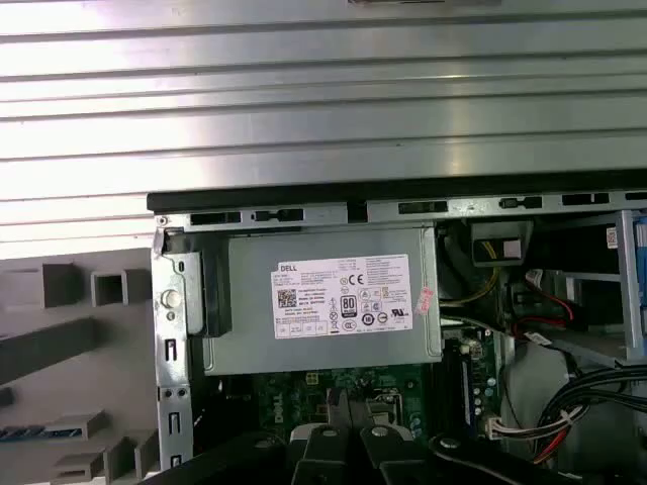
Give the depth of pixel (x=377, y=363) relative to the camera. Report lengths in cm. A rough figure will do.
22cm
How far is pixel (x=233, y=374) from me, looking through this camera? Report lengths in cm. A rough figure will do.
23cm
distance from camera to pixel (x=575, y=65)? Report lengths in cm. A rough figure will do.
39cm
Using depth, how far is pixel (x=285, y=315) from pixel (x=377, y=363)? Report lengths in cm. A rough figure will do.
6cm
